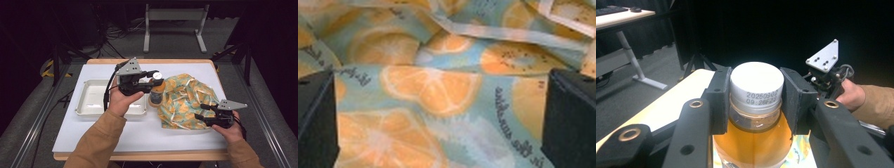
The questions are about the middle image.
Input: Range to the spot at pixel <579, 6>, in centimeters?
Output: approximately 21.5 centimeters
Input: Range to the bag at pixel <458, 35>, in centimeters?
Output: approximately 24.5 centimeters
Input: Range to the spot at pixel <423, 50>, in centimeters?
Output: approximately 23.7 centimeters
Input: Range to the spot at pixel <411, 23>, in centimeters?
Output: approximately 22.8 centimeters
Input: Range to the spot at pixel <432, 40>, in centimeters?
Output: approximately 24.3 centimeters
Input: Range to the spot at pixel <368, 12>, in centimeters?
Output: approximately 21.6 centimeters
